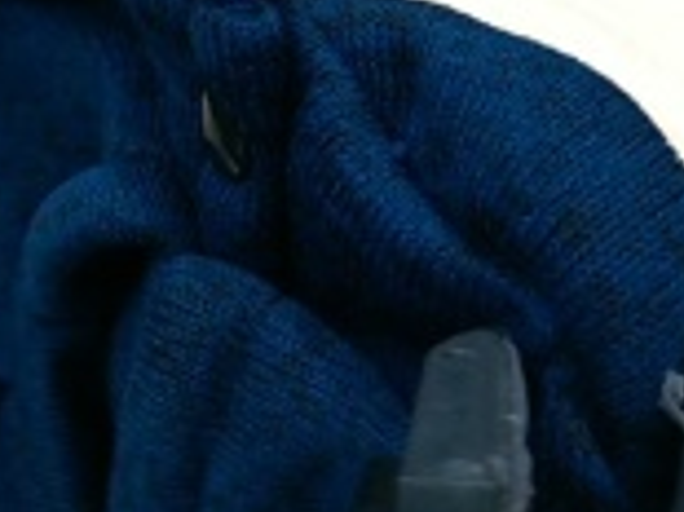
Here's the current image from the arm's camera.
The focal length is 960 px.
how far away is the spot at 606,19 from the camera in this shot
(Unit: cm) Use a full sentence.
The spot at 606,19 is at a depth of 37.6 centimeters.
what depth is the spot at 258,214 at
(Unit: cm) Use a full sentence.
The range from the camera to the spot at 258,214 is 11.7 centimeters.
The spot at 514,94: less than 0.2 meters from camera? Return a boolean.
true
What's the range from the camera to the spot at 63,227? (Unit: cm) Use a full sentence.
The spot at 63,227 lies at roughly 12.7 centimeters from the camera.
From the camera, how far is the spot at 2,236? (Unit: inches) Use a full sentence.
Seen from the camera, the spot at 2,236 lies at a depth of 6.9 inches.
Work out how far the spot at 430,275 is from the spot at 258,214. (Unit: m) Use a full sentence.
The vector from the spot at 430,275 to the spot at 258,214 has a length of 0.026 meters.
